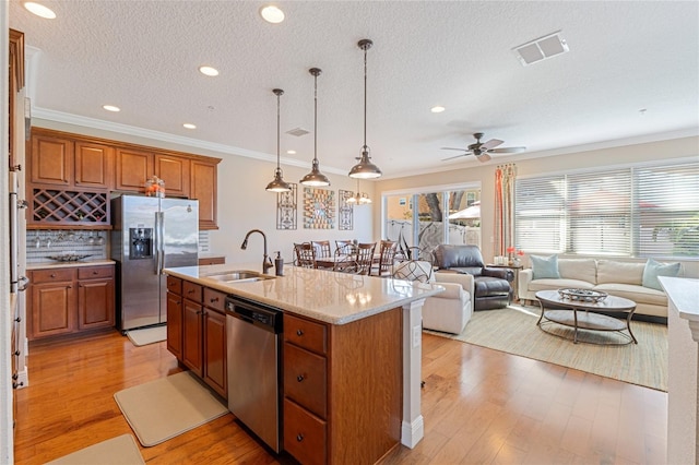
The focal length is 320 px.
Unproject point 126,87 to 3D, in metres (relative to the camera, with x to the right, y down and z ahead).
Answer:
(-2.30, -1.49, 3.29)

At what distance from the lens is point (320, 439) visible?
1565 millimetres

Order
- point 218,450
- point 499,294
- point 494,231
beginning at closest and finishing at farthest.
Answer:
point 218,450, point 499,294, point 494,231

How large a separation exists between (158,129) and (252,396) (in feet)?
14.0

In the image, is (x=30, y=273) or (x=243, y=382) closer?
(x=243, y=382)

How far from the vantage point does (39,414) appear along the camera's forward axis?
7.52ft

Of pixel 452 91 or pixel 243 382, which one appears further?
pixel 452 91

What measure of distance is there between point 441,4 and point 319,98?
1764mm

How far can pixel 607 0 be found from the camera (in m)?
2.06

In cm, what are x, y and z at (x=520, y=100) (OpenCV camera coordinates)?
(196, -151, 365)

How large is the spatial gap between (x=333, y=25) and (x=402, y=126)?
2.35 m

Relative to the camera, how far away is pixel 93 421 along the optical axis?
87.0 inches

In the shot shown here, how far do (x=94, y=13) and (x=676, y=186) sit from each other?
7267 mm

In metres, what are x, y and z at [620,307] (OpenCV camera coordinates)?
(3.04, 0.84, 3.57)

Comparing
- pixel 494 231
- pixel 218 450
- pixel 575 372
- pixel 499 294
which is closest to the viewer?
pixel 218 450

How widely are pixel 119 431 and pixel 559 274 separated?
241 inches

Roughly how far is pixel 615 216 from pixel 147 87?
6.95 meters

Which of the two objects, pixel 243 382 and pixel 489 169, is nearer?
pixel 243 382

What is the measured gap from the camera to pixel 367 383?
171cm

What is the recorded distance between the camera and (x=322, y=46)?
256 centimetres

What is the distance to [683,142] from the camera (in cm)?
473

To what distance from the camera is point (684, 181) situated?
4.79 m

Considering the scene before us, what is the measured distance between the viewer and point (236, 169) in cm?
577
